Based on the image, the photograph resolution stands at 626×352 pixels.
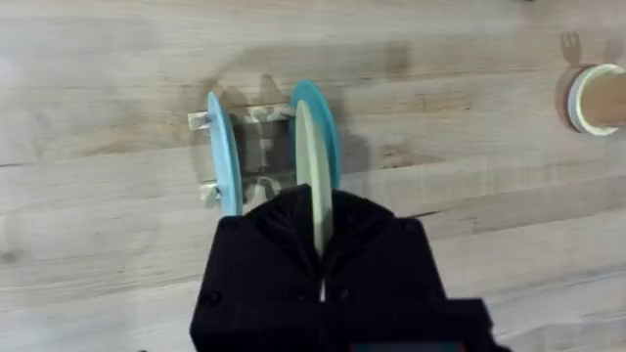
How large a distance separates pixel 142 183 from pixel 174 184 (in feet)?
0.095

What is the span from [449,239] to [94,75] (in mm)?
401

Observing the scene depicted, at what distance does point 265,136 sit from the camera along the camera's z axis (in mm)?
356

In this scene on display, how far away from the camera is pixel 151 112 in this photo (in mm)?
333

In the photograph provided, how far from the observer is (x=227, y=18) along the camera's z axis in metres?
0.335

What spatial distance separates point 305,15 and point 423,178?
0.694 ft

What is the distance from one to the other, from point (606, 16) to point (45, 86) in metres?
0.593

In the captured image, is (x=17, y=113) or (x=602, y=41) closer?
(x=17, y=113)

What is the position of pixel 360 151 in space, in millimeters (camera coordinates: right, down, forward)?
(46, -21, 379)

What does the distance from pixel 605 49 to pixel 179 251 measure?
0.532 m

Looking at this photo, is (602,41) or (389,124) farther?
(602,41)

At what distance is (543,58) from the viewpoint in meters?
0.406

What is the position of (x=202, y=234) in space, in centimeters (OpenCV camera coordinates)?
(-11.4, 6.3, 35.8)

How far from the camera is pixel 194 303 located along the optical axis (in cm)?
36.7

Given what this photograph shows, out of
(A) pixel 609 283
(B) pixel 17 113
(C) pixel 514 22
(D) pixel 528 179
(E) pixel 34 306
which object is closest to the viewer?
(B) pixel 17 113

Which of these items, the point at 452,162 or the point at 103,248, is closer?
the point at 103,248

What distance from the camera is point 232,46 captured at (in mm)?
339

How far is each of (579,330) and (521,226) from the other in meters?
0.183

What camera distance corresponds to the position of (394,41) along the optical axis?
1.212 feet

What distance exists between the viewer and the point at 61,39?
1.019 ft

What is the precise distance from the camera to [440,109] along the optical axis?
1.280 ft

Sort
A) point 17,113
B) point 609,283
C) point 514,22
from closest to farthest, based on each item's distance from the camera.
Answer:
point 17,113 < point 514,22 < point 609,283

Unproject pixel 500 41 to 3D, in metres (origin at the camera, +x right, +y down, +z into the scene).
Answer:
(0.201, -0.143, 0.393)
